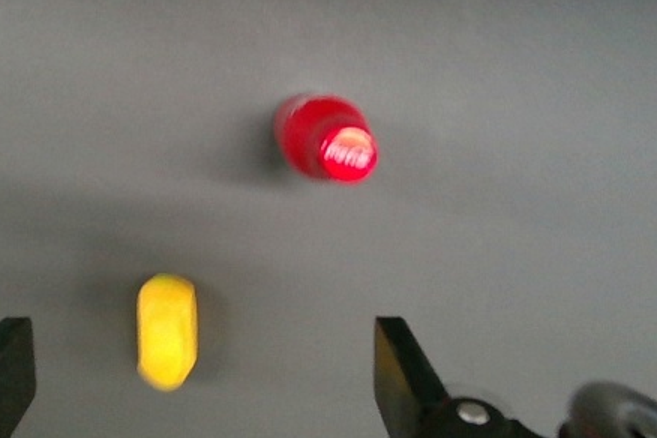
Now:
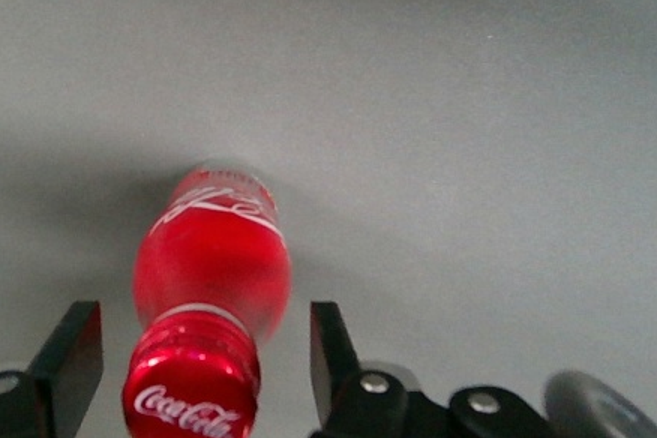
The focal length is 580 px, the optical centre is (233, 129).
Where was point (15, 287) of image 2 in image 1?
[168, 199]
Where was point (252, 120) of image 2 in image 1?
[315, 73]
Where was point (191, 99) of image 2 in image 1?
[274, 63]
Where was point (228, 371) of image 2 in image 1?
moved
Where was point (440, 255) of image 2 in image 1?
[447, 151]
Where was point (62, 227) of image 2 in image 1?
[196, 156]
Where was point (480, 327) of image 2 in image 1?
[479, 197]
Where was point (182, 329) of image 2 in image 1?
moved
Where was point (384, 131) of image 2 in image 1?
[402, 72]
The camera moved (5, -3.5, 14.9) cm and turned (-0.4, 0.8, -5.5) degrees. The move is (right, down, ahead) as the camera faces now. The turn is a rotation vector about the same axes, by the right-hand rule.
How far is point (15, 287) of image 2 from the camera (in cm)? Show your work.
Same point in image 1: (168, 199)
Lens distortion: small
Corrected for the turn = (168, 199) rotated by (0.4, -0.8, 5.5) degrees = (154, 188)
Parallax in x = 154 - 15 = 139 px
Pixels from centre = 154 - 233 = -79 px
Depth = (focal length * move right - pixels from centre * move ahead) / parallax = (580 * 5 - (-79) * 14.9) / 139 = (2900 - (-1177.1)) / 139 = 4077.1 / 139 = 29.3 cm
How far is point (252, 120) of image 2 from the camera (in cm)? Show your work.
Same point in image 1: (315, 73)
Lens distortion: small
Corrected for the turn = (315, 73) rotated by (0.4, -0.8, 5.5) degrees = (312, 77)
Parallax in x = 312 - 252 = 60 px
Pixels from centre = 312 - 233 = 79 px
Depth = (focal length * move right - pixels from centre * move ahead) / parallax = (580 * 5 - 79 * 14.9) / 60 = (2900 - 1177.1) / 60 = 1722.9 / 60 = 28.7 cm
